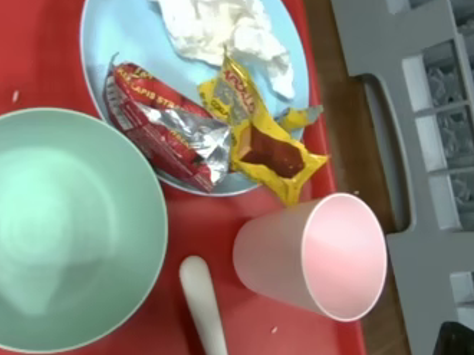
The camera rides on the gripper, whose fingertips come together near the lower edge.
The planar move that aligns the end effector with the white tissue near (216, 19) is 0.3 cm right and 3.3 cm up.
The white tissue near (216, 19) lies ahead of the gripper tips, along the gripper axis, by 25.3 cm.
The horizontal offset in the image from the tool tip to the yellow wrapper near (270, 157) is 3.8 cm right.
The distance from the camera to the red wrapper near (164, 122) is 26.2 cm.
With the gripper as reference, the red wrapper near (164, 122) sits to the left.
